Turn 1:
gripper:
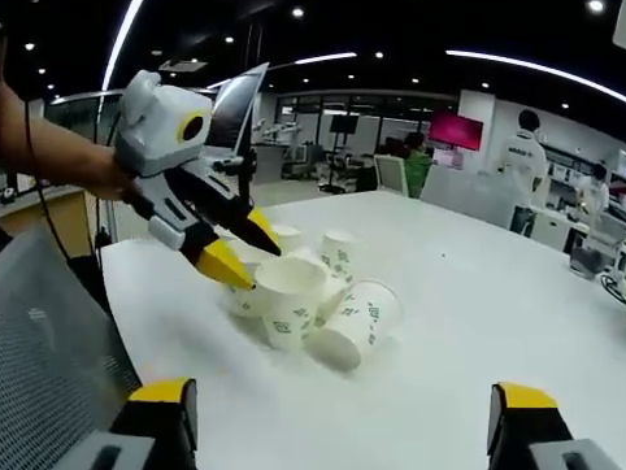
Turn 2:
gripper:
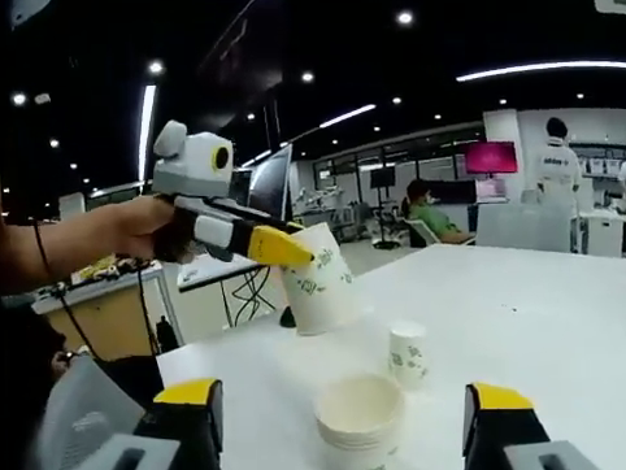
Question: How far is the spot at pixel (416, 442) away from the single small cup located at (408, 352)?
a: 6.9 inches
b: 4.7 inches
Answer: b

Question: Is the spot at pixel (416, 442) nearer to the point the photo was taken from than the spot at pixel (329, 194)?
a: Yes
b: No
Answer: a

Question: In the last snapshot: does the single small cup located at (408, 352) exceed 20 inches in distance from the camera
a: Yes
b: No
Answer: b

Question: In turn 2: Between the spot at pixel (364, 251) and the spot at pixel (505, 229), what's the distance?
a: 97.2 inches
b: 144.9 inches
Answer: b

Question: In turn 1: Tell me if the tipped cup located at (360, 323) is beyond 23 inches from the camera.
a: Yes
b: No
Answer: b

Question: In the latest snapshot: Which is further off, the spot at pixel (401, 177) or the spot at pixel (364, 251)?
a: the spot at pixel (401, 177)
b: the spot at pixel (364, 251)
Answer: a

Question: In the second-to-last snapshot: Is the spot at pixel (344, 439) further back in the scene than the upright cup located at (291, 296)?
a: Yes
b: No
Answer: b

